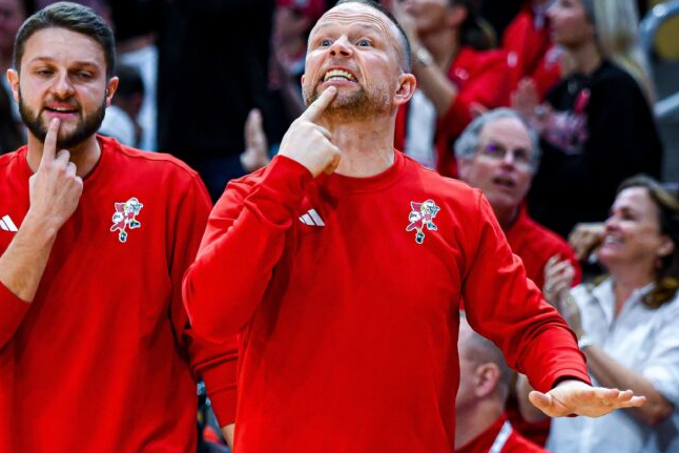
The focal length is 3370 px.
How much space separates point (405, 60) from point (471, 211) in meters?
0.39

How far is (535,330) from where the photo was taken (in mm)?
6915

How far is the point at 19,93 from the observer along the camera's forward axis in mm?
7599

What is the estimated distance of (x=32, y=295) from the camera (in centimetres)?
711

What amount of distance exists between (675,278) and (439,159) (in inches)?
109

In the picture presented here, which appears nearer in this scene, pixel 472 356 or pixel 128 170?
pixel 128 170

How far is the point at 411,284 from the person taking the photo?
677 cm

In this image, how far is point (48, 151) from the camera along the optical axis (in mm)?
7322

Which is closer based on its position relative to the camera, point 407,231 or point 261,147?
point 407,231

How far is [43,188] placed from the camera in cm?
722

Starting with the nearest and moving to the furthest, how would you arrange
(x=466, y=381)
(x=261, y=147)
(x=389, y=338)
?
(x=389, y=338) < (x=466, y=381) < (x=261, y=147)

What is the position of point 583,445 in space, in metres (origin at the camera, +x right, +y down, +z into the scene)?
(0.84, 0.75, 11.62)

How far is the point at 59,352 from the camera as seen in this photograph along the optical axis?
730 centimetres

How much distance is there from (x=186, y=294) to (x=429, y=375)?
20.3 inches

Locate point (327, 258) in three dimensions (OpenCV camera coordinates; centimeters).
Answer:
(-2, 6, 677)

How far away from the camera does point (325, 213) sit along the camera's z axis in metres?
6.86

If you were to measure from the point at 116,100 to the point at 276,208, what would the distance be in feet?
32.4

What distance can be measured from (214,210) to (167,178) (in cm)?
80

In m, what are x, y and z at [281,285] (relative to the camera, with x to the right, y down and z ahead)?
(-0.12, 0.12, 6.78)

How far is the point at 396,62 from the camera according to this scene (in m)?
7.08

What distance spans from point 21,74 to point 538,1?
8.93 metres

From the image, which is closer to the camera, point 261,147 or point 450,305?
point 450,305

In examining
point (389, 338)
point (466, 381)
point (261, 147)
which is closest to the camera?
point (389, 338)
